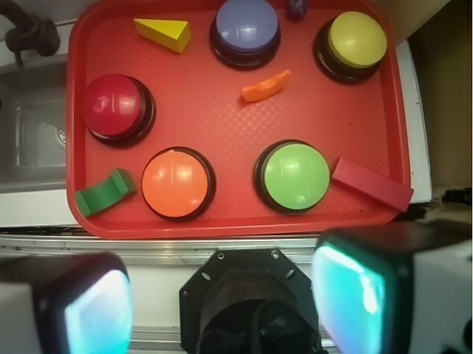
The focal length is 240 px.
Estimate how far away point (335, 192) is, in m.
0.293
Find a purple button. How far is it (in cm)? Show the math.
Position in the image: (245, 26)
Edges: (211, 34), (279, 34)
Size in pixels = 279 − 211 = 68 px
Real size ≈ 8.1 cm
Depth = focal length × real size ÷ size in pixels = 240 × 8.1 ÷ 68 = 28.6 cm
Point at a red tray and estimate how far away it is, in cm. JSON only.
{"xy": [222, 220], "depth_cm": 28.7}
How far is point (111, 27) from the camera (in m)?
0.300
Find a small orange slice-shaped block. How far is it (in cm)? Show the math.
Position in the image: (265, 85)
Edges: (242, 98), (289, 78)
Size in pixels = √((289 − 242)² + (98 − 78)²) = 51 px
Real size ≈ 6.0 cm
Depth = focal length × real size ÷ size in pixels = 240 × 6.0 ÷ 51 = 28.2 cm
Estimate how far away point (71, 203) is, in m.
0.281
